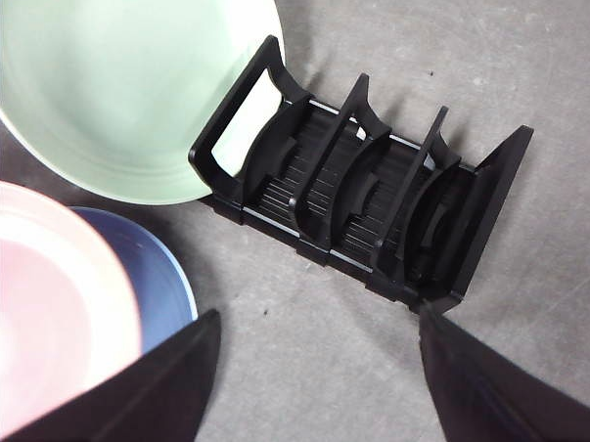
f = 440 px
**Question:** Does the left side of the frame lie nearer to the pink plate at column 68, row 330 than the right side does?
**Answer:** yes

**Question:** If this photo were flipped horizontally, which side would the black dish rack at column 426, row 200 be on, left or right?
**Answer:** left

